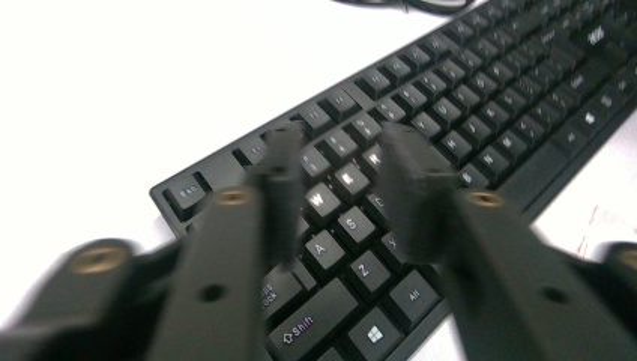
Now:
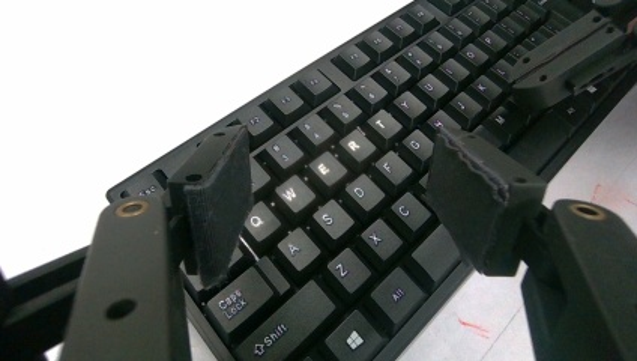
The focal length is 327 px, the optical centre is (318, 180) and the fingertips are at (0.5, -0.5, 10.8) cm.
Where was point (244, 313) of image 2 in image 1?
[274, 305]
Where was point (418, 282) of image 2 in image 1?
[432, 284]
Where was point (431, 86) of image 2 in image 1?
[445, 108]
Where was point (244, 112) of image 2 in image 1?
[276, 124]
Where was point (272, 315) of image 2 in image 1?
[300, 307]
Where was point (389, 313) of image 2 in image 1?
[406, 312]
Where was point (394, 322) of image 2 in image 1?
[410, 320]
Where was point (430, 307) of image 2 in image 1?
[443, 309]
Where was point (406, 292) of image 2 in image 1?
[421, 293]
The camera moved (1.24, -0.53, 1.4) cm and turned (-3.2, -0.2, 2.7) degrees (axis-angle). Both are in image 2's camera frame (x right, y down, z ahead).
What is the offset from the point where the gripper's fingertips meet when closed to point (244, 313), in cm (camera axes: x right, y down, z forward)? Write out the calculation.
In image 1: (274, 305)
Lens distortion: small
Corrected for the turn = (274, 305) rotated by (3.2, 0.2, -2.7) degrees = (281, 286)
Shift in x = 281 - 244 = 37 px
Pixels from centre = 281 - 318 = -37 px
Depth = (focal length · move right - pixels from centre · move ahead) / shift = (327 · 1.24 - (-37) · 1.4) / 37 = (405.48 - (-51.8)) / 37 = 457.28 / 37 = 12.4 cm
Right of the camera = (x - centre x) · depth / focal length = (244 - 318) · 12.4 / 327 = -2.8 cm
Down from the camera = (y - centre y) · depth / focal length = (313 - 180) · 12.4 / 327 = 5.0 cm
Offset = (right, down, depth) - fingertips = (-2.8, 5.0, 12.4) - (0.5, -0.5, 10.8) = (-3.3, 5.5, 1.6) cm
Between the fingers? no
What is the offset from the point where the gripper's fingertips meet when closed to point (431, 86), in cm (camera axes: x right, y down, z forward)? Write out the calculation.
In image 1: (445, 108)
Lens distortion: small
Corrected for the turn = (445, 108) rotated by (3.2, 0.2, -2.7) degrees = (444, 82)
Shift in x = 444 - 431 = 13 px
Pixels from centre = 444 - 318 = 126 px
Depth = (focal length · move right - pixels from centre · move ahead) / shift = (327 · 1.24 - 126 · 1.4) / 13 = (405.48 - 176.4) / 13 = 229.08 / 13 = 17.6 cm
Right of the camera = (x - centre x) · depth / focal length = (431 - 318) · 17.6 / 327 = 6.1 cm
Down from the camera = (y - centre y) · depth / focal length = (86 - 180) · 17.6 / 327 = -5.1 cm
Offset = (right, down, depth) - fingertips = (6.1, -5.1, 17.6) - (0.5, -0.5, 10.8) = (5.6, -4.6, 6.8) cm
Between the fingers? no
